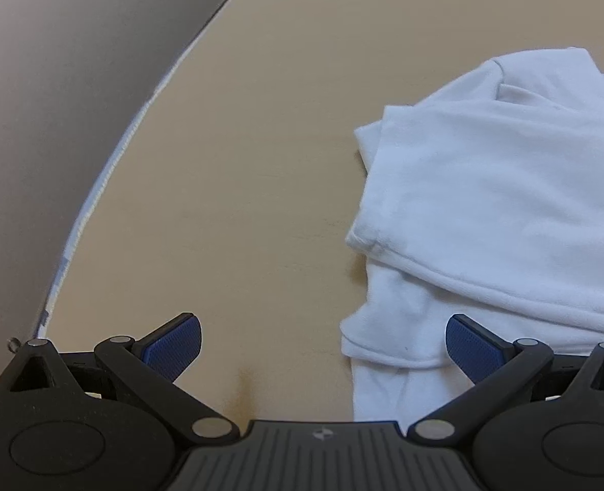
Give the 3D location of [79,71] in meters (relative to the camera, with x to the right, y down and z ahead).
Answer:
(-0.823, -0.617, 1.099)

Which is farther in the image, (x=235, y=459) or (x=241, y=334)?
(x=241, y=334)

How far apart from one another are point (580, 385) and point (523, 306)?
118mm

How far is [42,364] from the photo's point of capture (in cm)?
7.9

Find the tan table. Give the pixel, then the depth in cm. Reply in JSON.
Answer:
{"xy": [286, 115], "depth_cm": 32.3}

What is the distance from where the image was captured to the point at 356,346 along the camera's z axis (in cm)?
18.8

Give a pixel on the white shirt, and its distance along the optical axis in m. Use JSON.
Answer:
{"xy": [567, 202], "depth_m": 0.181}

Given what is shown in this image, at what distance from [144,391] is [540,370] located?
93 millimetres

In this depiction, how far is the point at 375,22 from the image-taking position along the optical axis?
34.2 cm

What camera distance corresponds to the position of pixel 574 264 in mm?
167

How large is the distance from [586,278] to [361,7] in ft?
1.197

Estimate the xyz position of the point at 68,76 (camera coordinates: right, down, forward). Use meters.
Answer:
(-0.852, -0.586, 1.070)

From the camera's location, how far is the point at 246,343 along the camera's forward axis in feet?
0.789

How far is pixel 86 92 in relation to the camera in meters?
1.156

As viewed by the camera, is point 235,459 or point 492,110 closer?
point 235,459

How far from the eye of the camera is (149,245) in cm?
32.0

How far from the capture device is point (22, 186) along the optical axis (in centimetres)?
104.7

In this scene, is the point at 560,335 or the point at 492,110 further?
the point at 492,110

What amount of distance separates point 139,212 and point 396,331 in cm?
27.3
